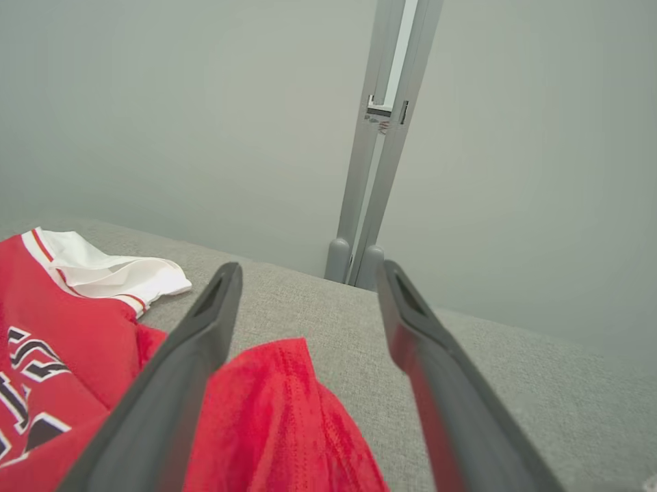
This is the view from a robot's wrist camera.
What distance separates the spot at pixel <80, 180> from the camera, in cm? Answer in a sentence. Measured from the camera, the spot at pixel <80, 180> is 70.9 centimeters away.
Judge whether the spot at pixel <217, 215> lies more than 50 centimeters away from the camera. Yes.
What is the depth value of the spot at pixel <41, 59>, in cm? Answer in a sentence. Measured from the camera, the spot at pixel <41, 59> is 57.3 centimeters away.
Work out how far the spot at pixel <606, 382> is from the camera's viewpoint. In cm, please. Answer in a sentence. From the lens, the spot at pixel <606, 382> is about 31.1 centimeters away.
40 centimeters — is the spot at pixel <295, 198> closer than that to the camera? No.
